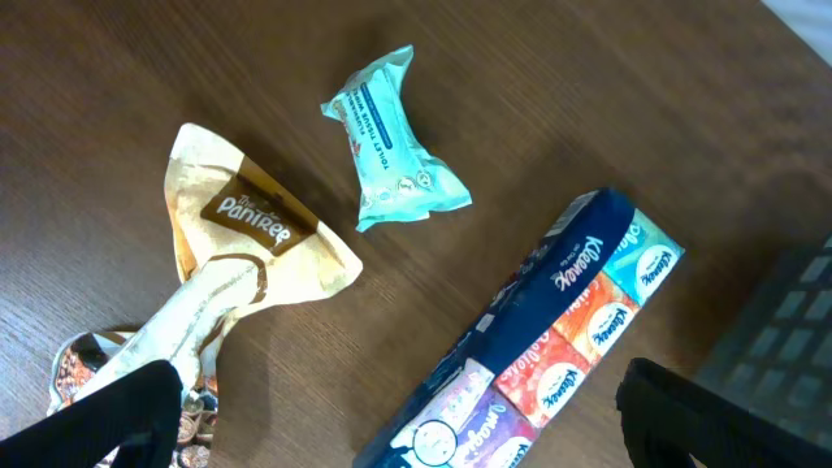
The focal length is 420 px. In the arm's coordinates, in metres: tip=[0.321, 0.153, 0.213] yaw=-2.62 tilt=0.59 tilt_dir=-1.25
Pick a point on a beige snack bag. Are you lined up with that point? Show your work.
Beige snack bag: at (264, 259)
Spot straight below the gripper: (375, 315)
Error right in the picture: about -0.074 m
Error up in the picture: about 0.038 m
Picture right, in the arm's axes = (cos(yaw), sin(yaw)) = (cos(-2.62), sin(-2.62)) = (-0.867, -0.498)
Picture up, in the arm's axes = (-sin(yaw), cos(yaw)) = (0.498, -0.867)
Move = error right * picture right + error up * picture up = -0.074 * (-0.867, -0.498) + 0.038 * (0.498, -0.867) = (0.083, 0.004) m
New position = tip + move = (0.321, 0.153) + (0.083, 0.004) = (0.404, 0.157) m
Length of the move = sqrt(0.083^2 + 0.004^2) = 0.083 m
Lined up (within 0.02 m)? 0.083 >= 0.02, so no
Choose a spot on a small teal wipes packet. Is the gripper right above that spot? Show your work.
Small teal wipes packet: at (411, 186)
Spot straight below the gripper: (375, 315)
Error right in the picture: about 0.020 m
Error up in the picture: about 0.088 m
Picture right, in the arm's axes = (cos(yaw), sin(yaw)) = (cos(-2.62), sin(-2.62)) = (-0.867, -0.498)
Picture up, in the arm's axes = (-sin(yaw), cos(yaw)) = (0.498, -0.867)
Move = error right * picture right + error up * picture up = 0.020 * (-0.867, -0.498) + 0.088 * (0.498, -0.867) = (0.026, -0.086) m
New position = tip + move = (0.321, 0.153) + (0.026, -0.086) = (0.347, 0.067) m
Length of the move = sqrt(0.026^2 + (-0.086)^2) = 0.090 m
Lined up (within 0.02 m)? 0.090 >= 0.02, so no
